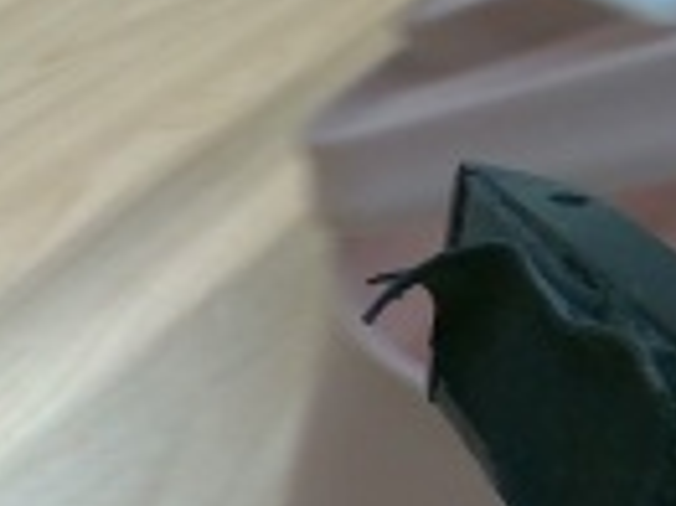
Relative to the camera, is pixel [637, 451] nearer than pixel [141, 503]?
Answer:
Yep
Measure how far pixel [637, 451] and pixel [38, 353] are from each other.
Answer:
~281 mm
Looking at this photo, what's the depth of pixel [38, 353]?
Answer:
Close to 342 mm.
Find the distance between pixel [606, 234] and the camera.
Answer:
The depth is 100 mm.
